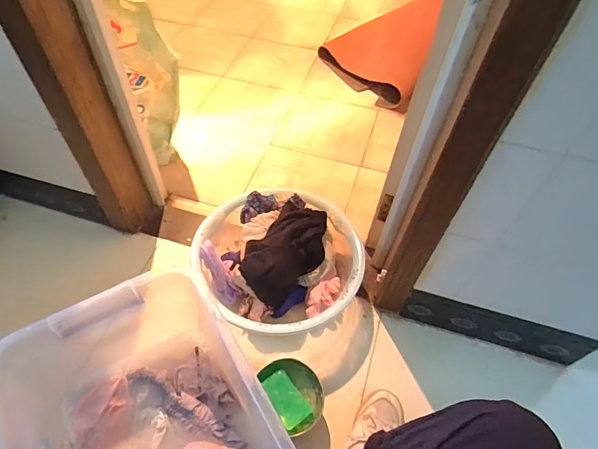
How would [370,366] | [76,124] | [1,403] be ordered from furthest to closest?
[370,366], [76,124], [1,403]

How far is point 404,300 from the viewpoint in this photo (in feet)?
3.003

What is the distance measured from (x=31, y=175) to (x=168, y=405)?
0.690 meters

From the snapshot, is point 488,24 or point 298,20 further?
point 298,20

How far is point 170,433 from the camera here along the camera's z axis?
0.685m

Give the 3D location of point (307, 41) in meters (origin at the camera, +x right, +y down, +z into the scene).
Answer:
(0.031, -0.723, 1.703)

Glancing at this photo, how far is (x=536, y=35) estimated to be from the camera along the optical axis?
1.475ft

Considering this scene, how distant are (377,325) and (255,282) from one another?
12.07 inches

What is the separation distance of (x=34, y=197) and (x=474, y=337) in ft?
3.873

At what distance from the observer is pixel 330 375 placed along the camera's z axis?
85.3cm

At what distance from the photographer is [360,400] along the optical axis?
841 millimetres

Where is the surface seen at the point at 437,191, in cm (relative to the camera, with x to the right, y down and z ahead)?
(21.7, -4.9, 66.0)

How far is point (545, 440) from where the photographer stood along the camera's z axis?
39.4 cm

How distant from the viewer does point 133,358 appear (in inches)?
30.18

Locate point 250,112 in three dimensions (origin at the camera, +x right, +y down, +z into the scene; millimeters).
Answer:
(-159, -351, 1328)

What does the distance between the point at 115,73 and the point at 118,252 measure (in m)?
0.430

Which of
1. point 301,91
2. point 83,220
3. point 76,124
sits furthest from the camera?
point 301,91

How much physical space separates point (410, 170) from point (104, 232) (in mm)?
786

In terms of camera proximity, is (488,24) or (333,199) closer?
(488,24)

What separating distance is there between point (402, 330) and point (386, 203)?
306 millimetres

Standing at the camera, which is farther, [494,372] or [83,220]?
[83,220]

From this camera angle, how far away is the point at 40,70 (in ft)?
2.330

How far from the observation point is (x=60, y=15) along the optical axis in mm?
685
